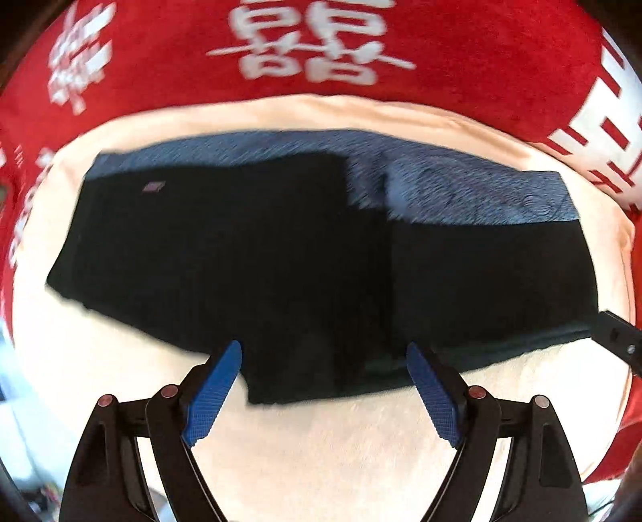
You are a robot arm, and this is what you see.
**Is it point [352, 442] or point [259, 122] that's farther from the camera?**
point [259, 122]

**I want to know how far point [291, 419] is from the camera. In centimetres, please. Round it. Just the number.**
19

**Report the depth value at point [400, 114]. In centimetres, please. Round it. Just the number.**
20

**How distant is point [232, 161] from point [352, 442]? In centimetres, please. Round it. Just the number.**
29

